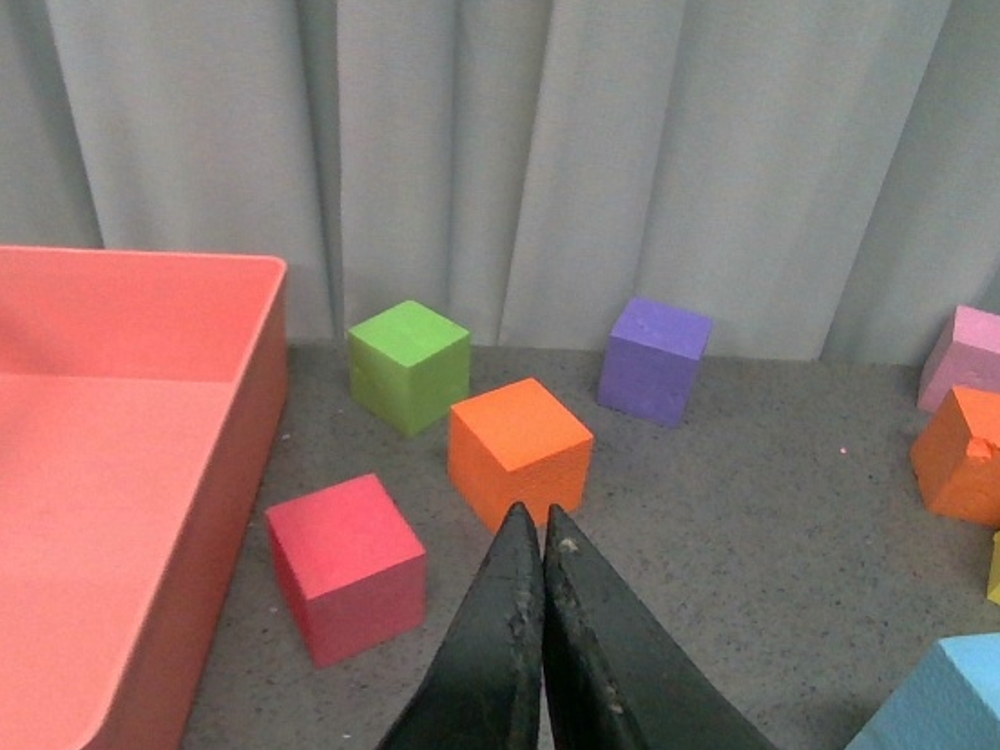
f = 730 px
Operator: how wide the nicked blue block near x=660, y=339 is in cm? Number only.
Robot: 6.2
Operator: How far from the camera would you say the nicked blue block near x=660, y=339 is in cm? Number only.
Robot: 49.0
